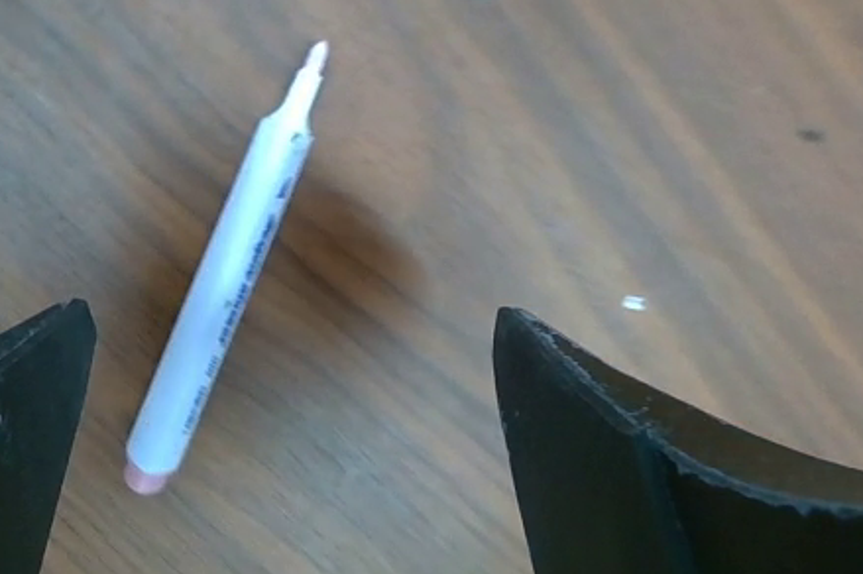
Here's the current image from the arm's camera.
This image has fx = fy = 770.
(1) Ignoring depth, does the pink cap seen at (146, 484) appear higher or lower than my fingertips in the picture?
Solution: Lower.
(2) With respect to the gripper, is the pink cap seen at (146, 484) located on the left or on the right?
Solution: Left.
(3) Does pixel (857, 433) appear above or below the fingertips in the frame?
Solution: Below.
